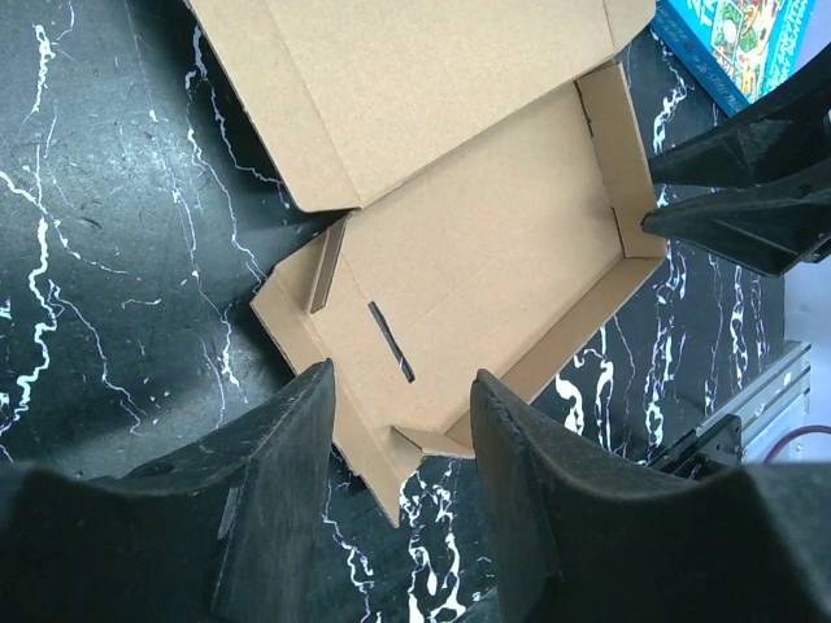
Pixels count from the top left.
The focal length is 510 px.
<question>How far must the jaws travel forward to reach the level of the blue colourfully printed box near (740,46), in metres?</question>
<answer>0.327 metres</answer>
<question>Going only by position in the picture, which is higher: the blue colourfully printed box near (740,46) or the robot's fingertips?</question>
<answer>the blue colourfully printed box near (740,46)</answer>
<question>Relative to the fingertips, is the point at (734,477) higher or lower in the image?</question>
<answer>lower</answer>
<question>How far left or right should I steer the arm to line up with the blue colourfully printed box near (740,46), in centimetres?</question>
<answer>right by 25.6 centimetres</answer>
